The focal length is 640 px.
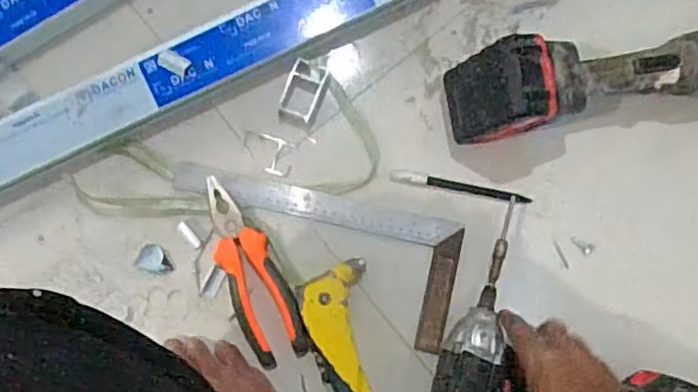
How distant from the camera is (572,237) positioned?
665 millimetres

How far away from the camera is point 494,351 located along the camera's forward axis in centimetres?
59.7

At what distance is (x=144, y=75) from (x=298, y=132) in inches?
6.39

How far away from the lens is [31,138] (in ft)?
2.086

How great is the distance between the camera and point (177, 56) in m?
0.633

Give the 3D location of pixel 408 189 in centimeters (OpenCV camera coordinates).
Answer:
(6.2, -0.7, 66.4)

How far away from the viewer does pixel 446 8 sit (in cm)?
68.5

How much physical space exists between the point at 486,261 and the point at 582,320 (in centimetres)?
12.0

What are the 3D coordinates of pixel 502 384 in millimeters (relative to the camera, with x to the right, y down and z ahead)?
(145, 177, 592)

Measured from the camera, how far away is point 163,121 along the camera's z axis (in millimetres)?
653

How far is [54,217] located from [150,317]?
0.469 ft

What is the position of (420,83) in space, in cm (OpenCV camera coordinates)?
(7.5, -11.9, 67.9)

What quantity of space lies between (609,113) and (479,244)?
19.6cm

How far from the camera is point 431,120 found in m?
0.676

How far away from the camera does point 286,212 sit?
66.2 cm

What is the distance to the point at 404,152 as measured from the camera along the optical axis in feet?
2.198

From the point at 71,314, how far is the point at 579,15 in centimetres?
58.2

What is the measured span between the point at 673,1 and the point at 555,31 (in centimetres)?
12.7
